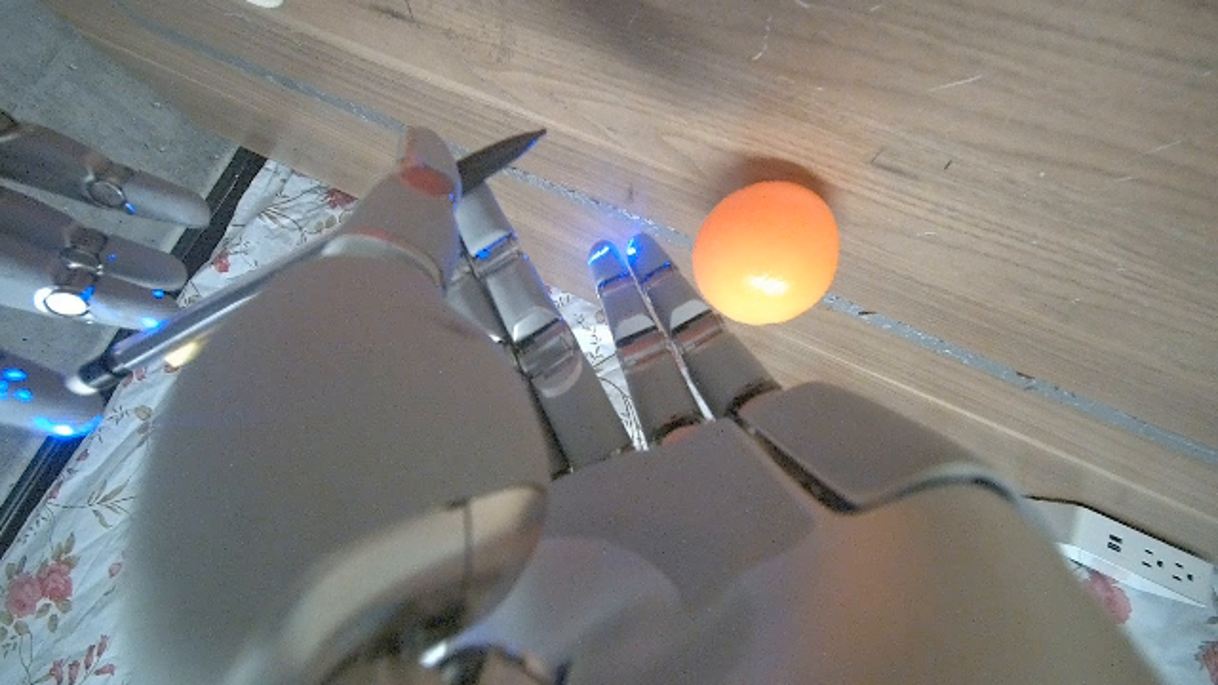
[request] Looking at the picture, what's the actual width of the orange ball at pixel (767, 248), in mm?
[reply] Best guess: 75 millimetres.
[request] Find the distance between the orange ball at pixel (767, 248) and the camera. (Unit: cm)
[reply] I'd estimate 21.5 centimetres.
